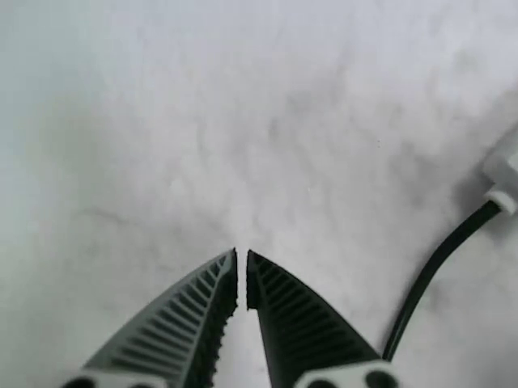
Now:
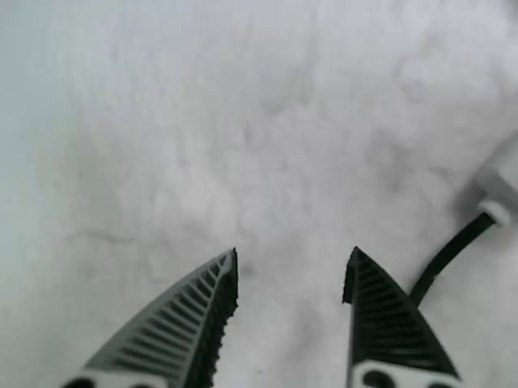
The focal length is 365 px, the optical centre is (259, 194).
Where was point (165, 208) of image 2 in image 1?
[178, 195]
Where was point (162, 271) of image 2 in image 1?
[168, 258]
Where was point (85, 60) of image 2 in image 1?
[107, 34]
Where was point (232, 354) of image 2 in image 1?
[234, 353]
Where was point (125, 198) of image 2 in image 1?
[137, 180]
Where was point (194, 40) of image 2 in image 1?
[224, 26]
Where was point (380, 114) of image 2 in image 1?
[408, 121]
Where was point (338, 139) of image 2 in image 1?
[364, 142]
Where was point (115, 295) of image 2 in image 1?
[117, 279]
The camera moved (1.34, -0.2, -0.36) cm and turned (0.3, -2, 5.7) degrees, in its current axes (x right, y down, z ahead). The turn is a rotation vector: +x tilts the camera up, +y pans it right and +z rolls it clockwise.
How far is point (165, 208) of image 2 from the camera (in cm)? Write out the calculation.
In image 1: (178, 195)
Lens distortion: small
With the camera's turn undone = (178, 195) rotated by (-0.3, 2, -5.7) degrees = (192, 204)
Parallax in x = 192 - 165 = 27 px
Pixels from centre = 192 - 259 = -67 px
Depth = (focal length · move right - pixels from centre · move ahead) / parallax = (365 · 1.34 - (-67) · (-0.36)) / 27 = (489.1 - 24.12) / 27 = 464.98 / 27 = 17.2 cm
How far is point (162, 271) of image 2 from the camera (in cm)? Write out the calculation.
In image 1: (168, 258)
Lens distortion: small
With the camera's turn undone = (168, 258) rotated by (-0.3, 2, -5.7) degrees = (188, 268)
Parallax in x = 188 - 162 = 26 px
Pixels from centre = 188 - 259 = -71 px
Depth = (focal length · move right - pixels from centre · move ahead) / parallax = (365 · 1.34 - (-71) · (-0.36)) / 26 = (489.1 - 25.56) / 26 = 463.54 / 26 = 17.8 cm
